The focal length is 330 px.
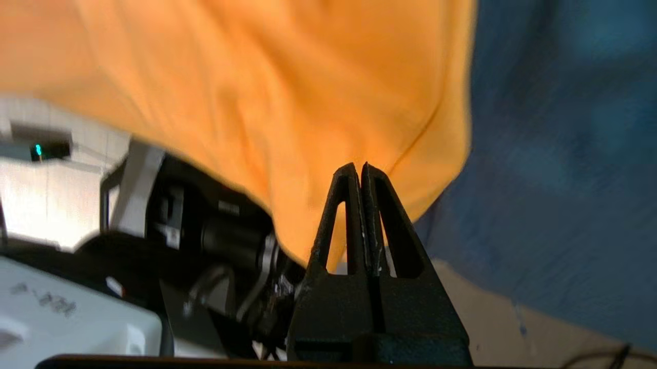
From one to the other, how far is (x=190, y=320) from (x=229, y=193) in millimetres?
330

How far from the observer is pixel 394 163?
0.140 meters

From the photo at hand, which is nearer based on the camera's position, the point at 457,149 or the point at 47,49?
the point at 457,149

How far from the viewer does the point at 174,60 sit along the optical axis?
0.467ft

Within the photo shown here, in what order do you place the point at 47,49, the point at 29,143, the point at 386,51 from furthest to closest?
the point at 29,143 → the point at 47,49 → the point at 386,51

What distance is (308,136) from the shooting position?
13.9 centimetres

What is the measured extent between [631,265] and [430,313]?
0.153m

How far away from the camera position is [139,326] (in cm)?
27.6

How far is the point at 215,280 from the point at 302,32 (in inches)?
14.19

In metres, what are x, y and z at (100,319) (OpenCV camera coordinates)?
(-0.186, 0.107, 0.268)

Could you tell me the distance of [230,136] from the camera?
15.0 centimetres

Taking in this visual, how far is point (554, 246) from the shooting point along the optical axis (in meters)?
0.165

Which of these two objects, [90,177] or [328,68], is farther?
[90,177]

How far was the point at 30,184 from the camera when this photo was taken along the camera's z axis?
3.415 ft

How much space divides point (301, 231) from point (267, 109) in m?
0.055

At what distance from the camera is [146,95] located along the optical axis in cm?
15.2

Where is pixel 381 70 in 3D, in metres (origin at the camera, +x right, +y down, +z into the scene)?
(0.020, -0.044, 0.125)

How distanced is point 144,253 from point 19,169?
998 mm

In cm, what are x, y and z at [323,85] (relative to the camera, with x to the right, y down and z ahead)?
(-0.2, -4.0, 13.0)

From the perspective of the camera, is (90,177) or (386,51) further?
(90,177)

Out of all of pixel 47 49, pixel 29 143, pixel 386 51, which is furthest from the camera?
pixel 29 143

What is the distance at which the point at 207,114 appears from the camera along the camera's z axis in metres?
0.148

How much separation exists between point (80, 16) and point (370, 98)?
0.440 ft
